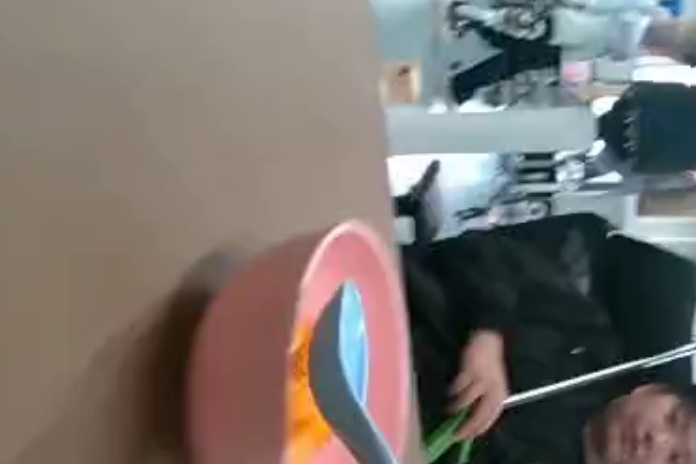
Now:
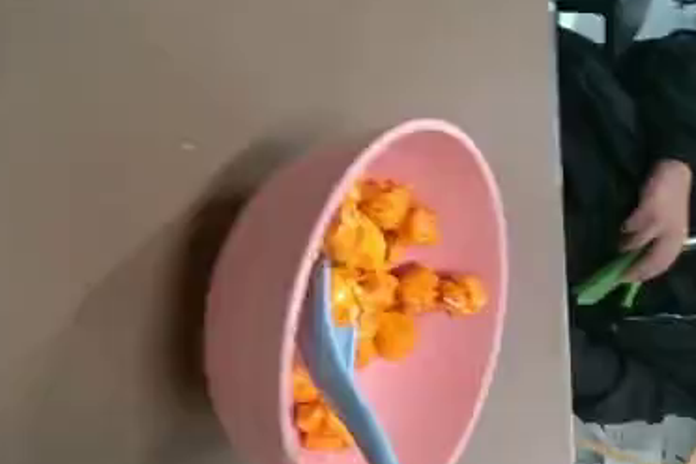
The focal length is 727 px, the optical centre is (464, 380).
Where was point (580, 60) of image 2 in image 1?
hidden
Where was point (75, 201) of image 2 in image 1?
[99, 270]
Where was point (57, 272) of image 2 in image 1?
[84, 325]
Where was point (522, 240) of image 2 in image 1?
hidden
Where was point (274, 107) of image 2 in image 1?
[221, 227]
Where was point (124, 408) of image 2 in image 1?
[119, 457]
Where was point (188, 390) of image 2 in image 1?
[163, 451]
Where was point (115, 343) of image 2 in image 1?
[117, 395]
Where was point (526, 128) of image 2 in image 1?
hidden
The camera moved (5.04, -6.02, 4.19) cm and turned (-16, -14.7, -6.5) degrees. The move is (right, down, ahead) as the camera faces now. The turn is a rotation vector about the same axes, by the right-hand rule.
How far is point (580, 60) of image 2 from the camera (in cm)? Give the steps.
In image 1: hidden, so can't triangulate
Depth by eye ≈ 96.8 cm
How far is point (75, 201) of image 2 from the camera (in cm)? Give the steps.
In image 1: (99, 270)
Lens distortion: small
Without the rotation = (99, 270) rotated by (16, 14.7, 6.5) degrees = (315, 36)
Disparity in x = 315 - 75 = 240 px
Pixels from centre = 315 - 464 = -149 px
Depth = (focal length * move right - pixels from centre * move ahead) / disparity = (727 * 5.04 - (-149) * 4.19) / 240 = (3664.08 - (-624.31)) / 240 = 4288.39 / 240 = 17.9 cm
